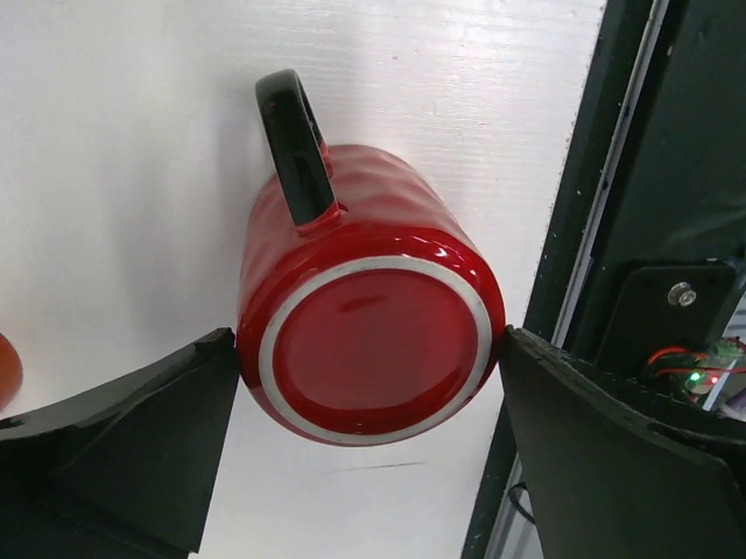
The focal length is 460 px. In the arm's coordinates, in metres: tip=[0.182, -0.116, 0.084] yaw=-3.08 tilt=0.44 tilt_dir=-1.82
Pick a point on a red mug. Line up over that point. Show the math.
Red mug: at (371, 313)
Going straight down, the gripper lands at: (371, 339)
Error right in the picture ≈ -0.003 m
Error up in the picture ≈ 0.022 m
Picture right, in the arm's axes = (cos(yaw), sin(yaw)) = (cos(-3.08), sin(-3.08)) = (-0.998, -0.062)
Picture up, in the arm's axes = (-sin(yaw), cos(yaw)) = (0.062, -0.998)
Move = error right × picture right + error up × picture up = -0.003 × (-0.998, -0.062) + 0.022 × (0.062, -0.998) = (0.004, -0.022) m
Target = tip + move = (0.182, -0.116) + (0.004, -0.022) = (0.186, -0.138) m
Distance to move = √(0.004² + (-0.022)²) = 0.022 m
Lined up already (within 0.02 m)? 0.022 ≥ 0.02, so no
